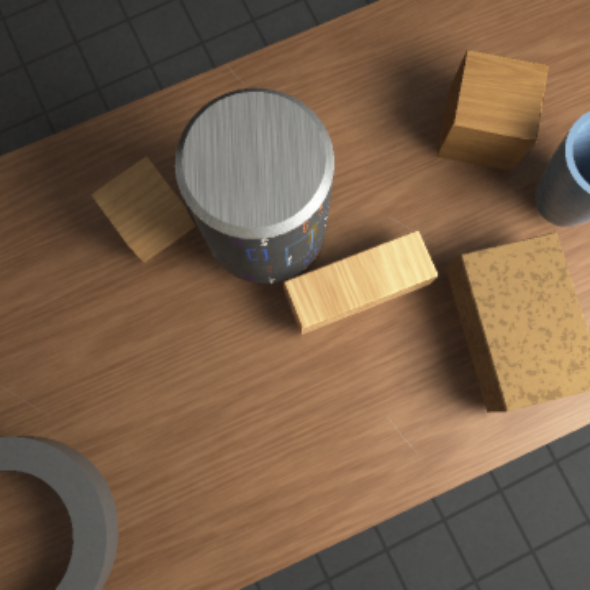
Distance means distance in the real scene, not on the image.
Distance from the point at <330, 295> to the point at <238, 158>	4.2 inches
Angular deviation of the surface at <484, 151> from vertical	0 deg
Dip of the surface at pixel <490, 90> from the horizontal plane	0 deg
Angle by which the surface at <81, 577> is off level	0 deg
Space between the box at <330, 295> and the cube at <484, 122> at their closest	2.3 inches
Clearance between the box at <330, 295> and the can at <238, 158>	0.2 inches
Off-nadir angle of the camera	11 deg
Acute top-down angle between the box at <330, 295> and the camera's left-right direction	22 deg
